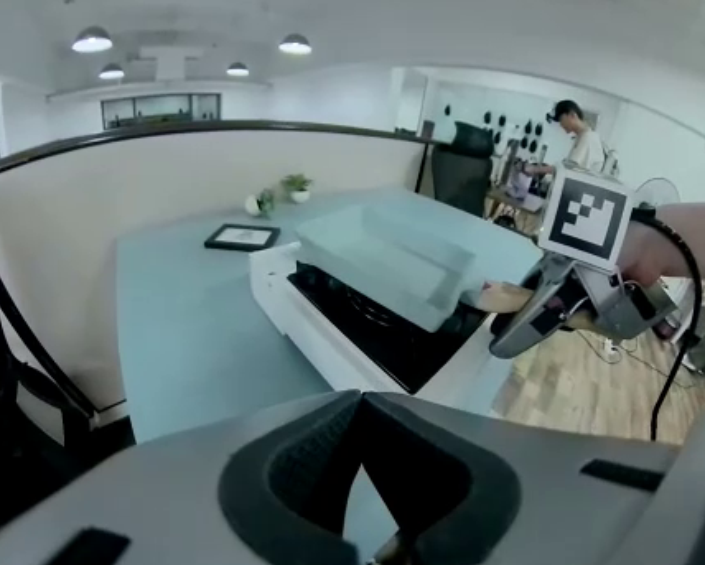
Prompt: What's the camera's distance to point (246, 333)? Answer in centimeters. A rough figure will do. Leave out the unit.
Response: 34

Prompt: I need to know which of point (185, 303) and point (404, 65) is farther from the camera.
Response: point (404, 65)

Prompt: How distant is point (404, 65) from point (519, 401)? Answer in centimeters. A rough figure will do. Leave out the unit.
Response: 471

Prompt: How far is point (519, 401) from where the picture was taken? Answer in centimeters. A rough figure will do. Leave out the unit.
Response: 113

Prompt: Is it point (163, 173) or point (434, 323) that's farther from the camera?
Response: point (163, 173)

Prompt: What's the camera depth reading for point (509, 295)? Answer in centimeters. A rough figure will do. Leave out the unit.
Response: 24

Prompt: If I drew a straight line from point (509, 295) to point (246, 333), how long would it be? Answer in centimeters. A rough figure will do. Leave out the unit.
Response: 34

